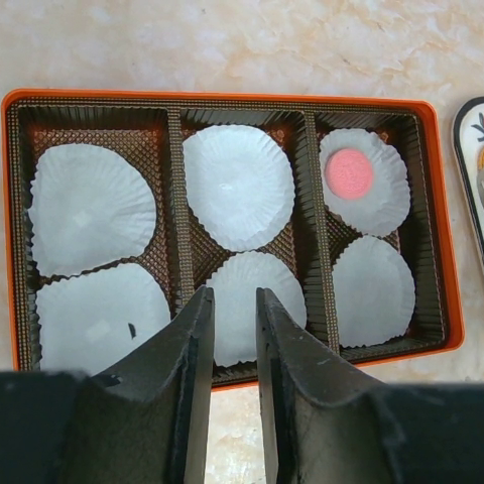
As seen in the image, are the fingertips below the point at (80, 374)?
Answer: No.
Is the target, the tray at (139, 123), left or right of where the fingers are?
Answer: It's left for the tray at (139, 123).
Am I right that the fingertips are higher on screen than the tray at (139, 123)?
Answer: No.
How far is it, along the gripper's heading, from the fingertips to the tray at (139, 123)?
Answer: That'd be 195 mm.
